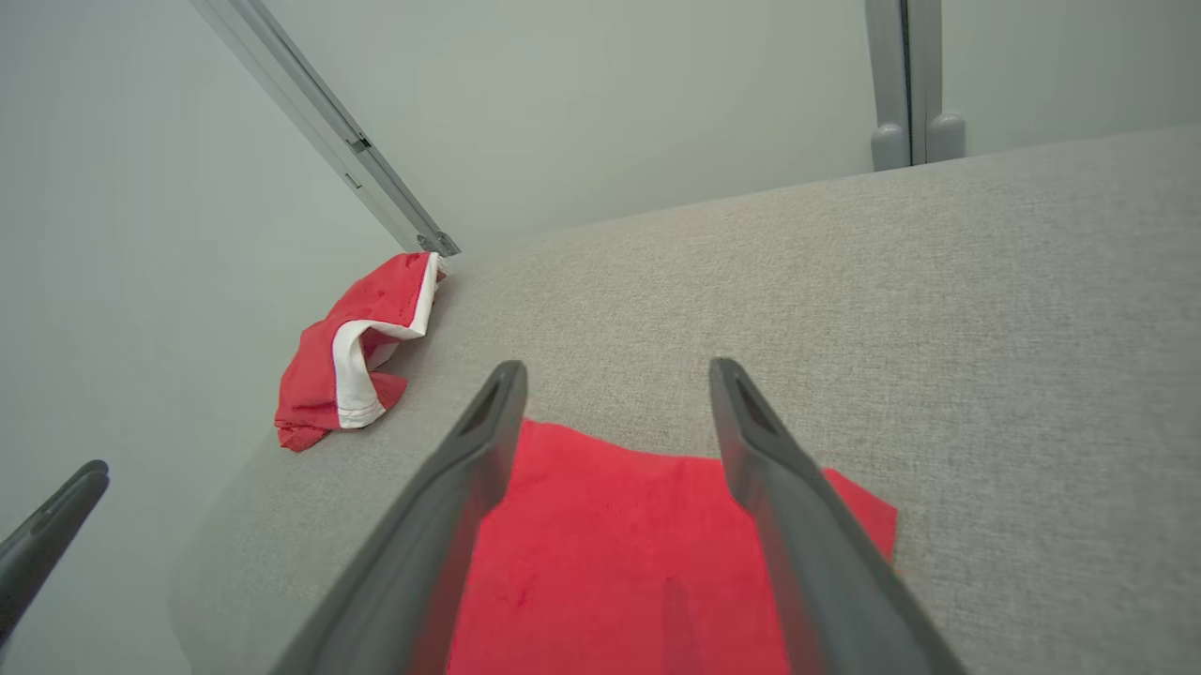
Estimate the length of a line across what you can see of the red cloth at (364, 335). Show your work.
Real size ~ 21.0 cm
Endpoints: (315, 441), (403, 254)
Apparent size = sqrt((403 - 315)**2 + (441 - 254)**2) = 207 px
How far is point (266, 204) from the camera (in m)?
0.830
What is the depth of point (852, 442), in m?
0.203
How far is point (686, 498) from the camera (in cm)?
20.9
